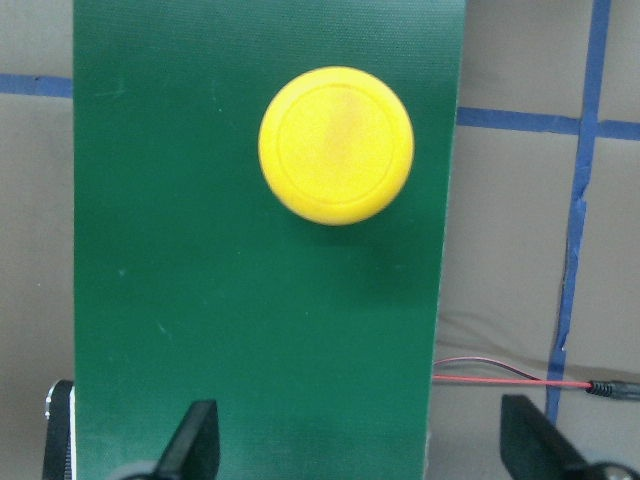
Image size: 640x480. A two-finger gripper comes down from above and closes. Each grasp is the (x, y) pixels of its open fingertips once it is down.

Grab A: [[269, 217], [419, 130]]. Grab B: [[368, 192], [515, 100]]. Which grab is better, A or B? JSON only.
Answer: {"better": "A", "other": "finger_hits_object"}

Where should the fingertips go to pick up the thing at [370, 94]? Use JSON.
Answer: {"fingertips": [[279, 64], [381, 232]]}

